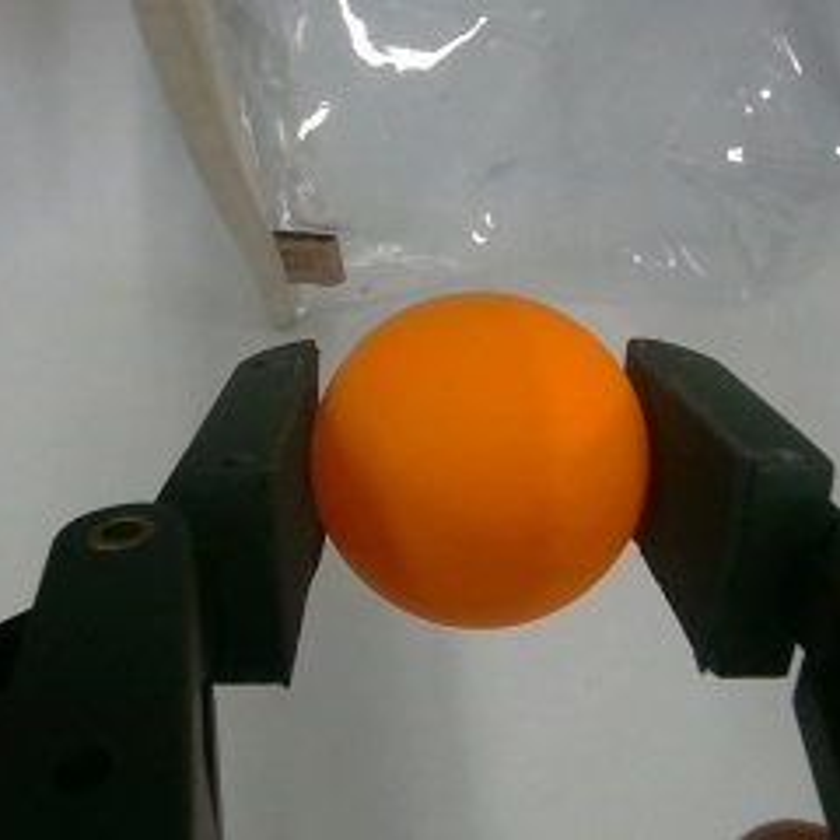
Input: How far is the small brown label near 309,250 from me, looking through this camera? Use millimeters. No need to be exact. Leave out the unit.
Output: 212
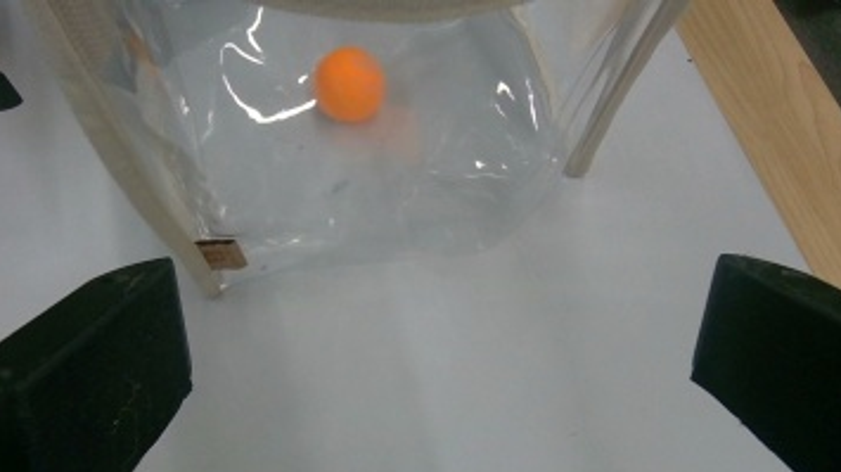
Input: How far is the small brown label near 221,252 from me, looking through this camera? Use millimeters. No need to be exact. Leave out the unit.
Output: 237
